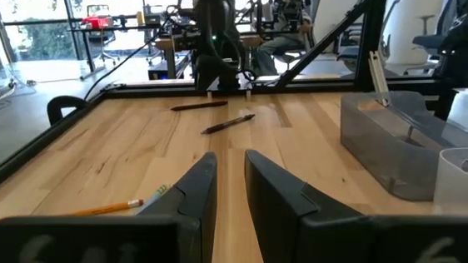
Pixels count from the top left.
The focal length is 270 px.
### Someone behind the camera has a finger on the orange pencil at (x=122, y=205). Should I tell them to slide it left or right to reach the black pen at (x=216, y=128)?
[A] left
[B] right
[B] right

### If the picture were mirrored vertically, on which side of the orange pencil at (x=122, y=205) would the black pen at (x=216, y=128) show up, right or left?
[A] left
[B] right
[B] right

